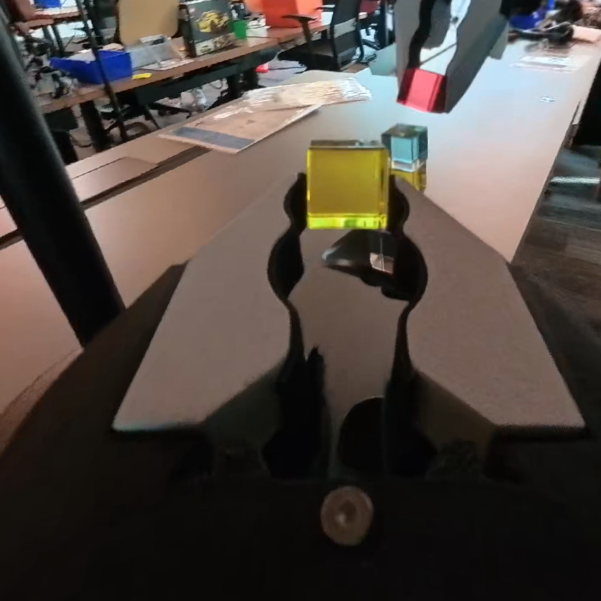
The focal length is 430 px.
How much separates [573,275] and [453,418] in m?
1.865

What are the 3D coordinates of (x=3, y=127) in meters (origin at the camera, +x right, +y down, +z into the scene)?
(-0.122, -0.075, 0.186)

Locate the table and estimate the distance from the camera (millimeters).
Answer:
(7,293), 521 millimeters

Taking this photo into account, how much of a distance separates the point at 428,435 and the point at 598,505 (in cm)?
2.7

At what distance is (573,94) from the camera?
82.9 cm

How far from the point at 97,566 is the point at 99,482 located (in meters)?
0.013

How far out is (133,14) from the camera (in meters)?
1.907

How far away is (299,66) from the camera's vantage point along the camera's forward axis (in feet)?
14.522

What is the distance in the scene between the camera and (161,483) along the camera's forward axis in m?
0.065

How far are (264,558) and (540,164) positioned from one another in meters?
0.717

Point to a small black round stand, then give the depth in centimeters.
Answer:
(362,257), 33.3 centimeters

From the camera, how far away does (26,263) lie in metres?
0.561

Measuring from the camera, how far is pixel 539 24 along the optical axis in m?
1.742

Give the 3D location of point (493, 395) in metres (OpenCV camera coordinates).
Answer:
(0.031, 0.014, 0.068)

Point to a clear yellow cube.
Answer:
[346,191]

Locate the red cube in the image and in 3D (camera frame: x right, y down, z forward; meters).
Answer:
(420, 90), at (0.078, -0.135, 0.247)

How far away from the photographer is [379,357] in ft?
1.256

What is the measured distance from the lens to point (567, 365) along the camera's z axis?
0.232ft
